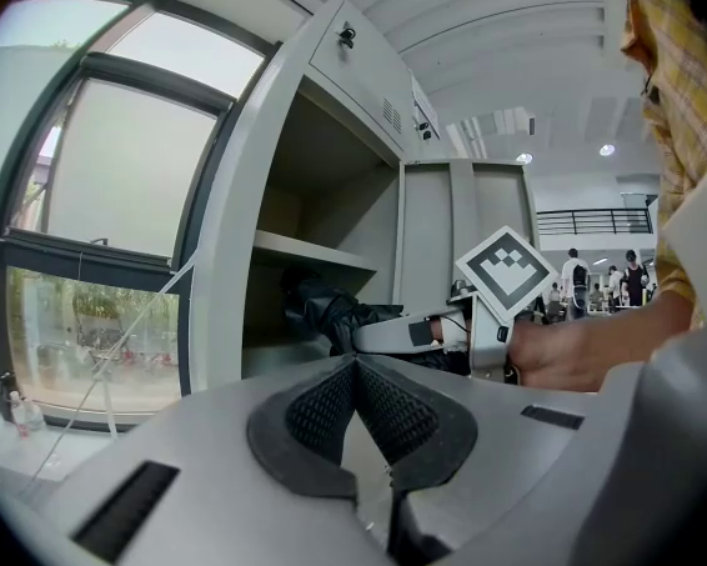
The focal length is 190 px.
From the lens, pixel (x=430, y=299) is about 318 mm away.
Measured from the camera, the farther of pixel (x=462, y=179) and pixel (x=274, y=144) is pixel (x=462, y=179).
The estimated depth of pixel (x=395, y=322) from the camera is 167 mm.
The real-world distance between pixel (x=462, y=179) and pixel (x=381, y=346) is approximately 333 mm.
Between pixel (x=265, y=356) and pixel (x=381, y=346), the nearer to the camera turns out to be pixel (x=381, y=346).
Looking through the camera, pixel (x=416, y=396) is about 68 mm away.
